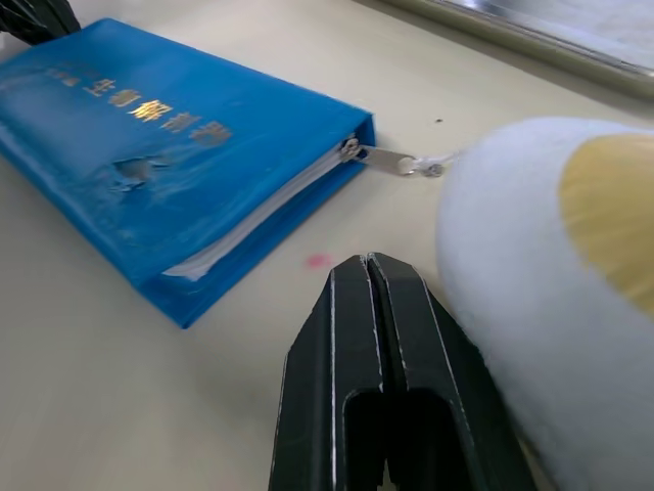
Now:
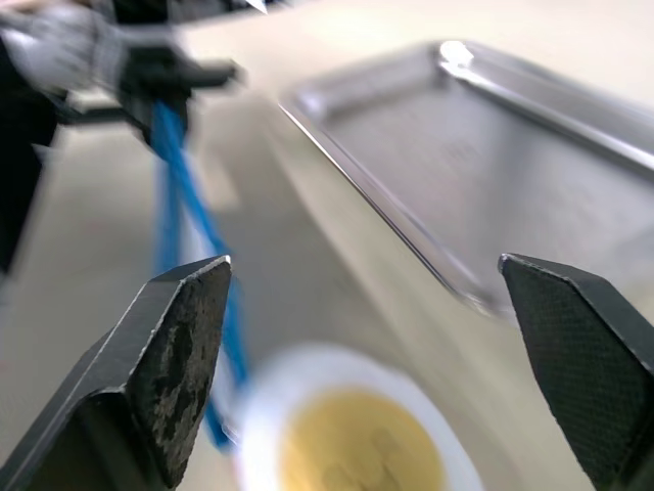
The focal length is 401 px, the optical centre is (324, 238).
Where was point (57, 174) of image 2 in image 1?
out of view
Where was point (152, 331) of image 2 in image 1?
on the gripper
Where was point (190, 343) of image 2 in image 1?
on the gripper
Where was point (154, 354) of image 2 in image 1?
on the gripper
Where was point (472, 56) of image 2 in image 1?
out of view
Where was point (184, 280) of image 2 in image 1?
on the gripper
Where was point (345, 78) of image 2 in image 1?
out of view
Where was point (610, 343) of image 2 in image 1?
on the gripper
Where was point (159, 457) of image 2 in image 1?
on the gripper
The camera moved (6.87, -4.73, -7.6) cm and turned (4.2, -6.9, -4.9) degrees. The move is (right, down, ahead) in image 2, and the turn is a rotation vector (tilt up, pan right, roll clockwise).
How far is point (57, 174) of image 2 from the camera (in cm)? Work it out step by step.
Match in image 1: out of view, so can't triangulate
Depth by eye ≈ 35.9 cm
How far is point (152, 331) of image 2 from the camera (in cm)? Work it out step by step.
Match in image 1: it moves with the camera, so can't triangulate
Depth by eye ≈ 6.1 cm
